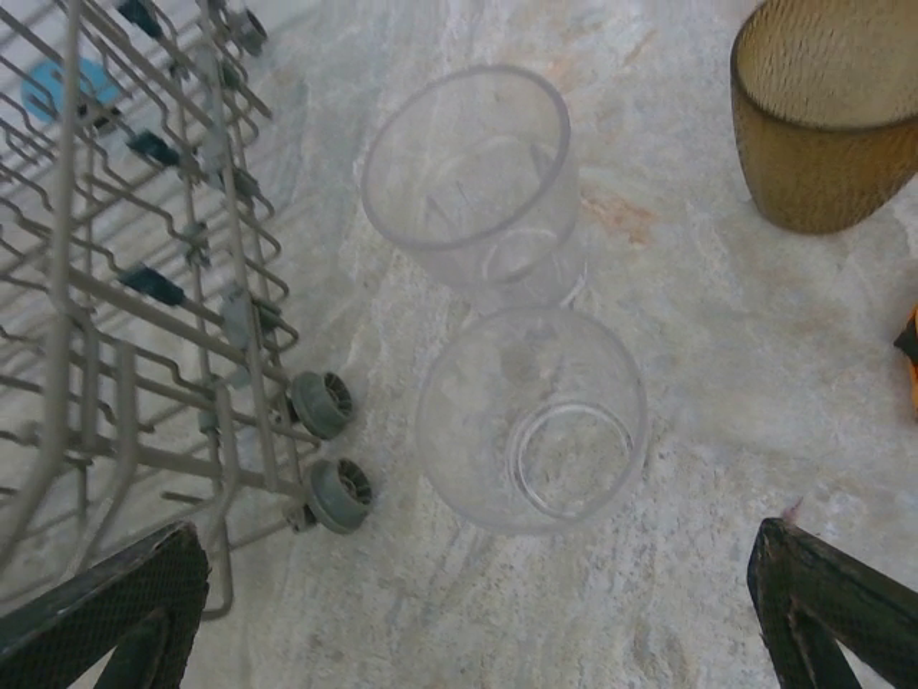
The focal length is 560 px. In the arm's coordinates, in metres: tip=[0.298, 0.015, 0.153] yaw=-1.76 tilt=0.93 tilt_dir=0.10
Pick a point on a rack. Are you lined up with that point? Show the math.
Rack: at (91, 283)
Going straight down, the gripper lands at: (612, 577)
Gap right in the picture ≈ -0.123 m
Gap up in the picture ≈ 0.079 m
Picture right, in the arm's axes = (cos(yaw), sin(yaw)) = (cos(-1.76), sin(-1.76)) = (-0.188, -0.982)
Picture up, in the arm's axes = (-sin(yaw), cos(yaw)) = (0.982, -0.188)
Move = gap right × picture right + gap up × picture up = -0.123 × (-0.188, -0.982) + 0.079 × (0.982, -0.188) = (0.101, 0.106) m
Target = tip + move = (0.298, 0.015) + (0.101, 0.106) = (0.399, 0.121) m
Distance to move = √(0.101² + 0.106²) = 0.146 m
Lined up (within 0.02 m)? 0.146 ≥ 0.02, so no
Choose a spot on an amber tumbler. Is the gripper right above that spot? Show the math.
Amber tumbler: at (824, 71)
Going straight down, the gripper lands at: (612, 577)
Gap right in the picture ≈ 0.109 m
Gap up in the picture ≈ 0.184 m
Picture right, in the arm's axes = (cos(yaw), sin(yaw)) = (cos(-1.76), sin(-1.76)) = (-0.188, -0.982)
Picture up, in the arm's axes = (-sin(yaw), cos(yaw)) = (0.982, -0.188)
Move = gap right × picture right + gap up × picture up = 0.109 × (-0.188, -0.982) + 0.184 × (0.982, -0.188) = (0.160, -0.142) m
Target = tip + move = (0.298, 0.015) + (0.160, -0.142) = (0.458, -0.127) m
Distance to move = √(0.160² + (-0.142)²) = 0.214 m
Lined up (within 0.02 m)? 0.214 ≥ 0.02, so no
